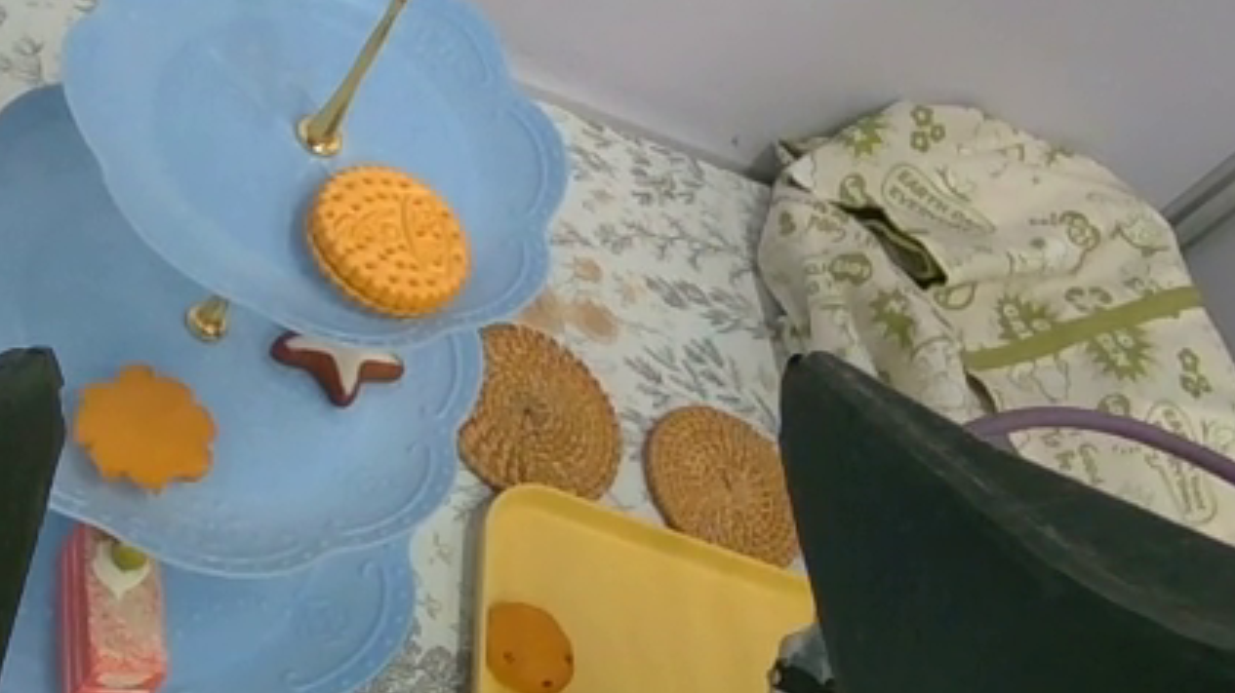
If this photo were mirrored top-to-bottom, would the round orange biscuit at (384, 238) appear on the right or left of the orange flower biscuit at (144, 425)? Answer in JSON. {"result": "right"}
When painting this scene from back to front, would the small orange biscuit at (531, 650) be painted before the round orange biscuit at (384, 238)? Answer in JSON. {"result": "yes"}
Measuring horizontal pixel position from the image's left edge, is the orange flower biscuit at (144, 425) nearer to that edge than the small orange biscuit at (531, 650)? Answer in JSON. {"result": "yes"}
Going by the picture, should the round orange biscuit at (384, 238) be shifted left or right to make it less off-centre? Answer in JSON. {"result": "right"}
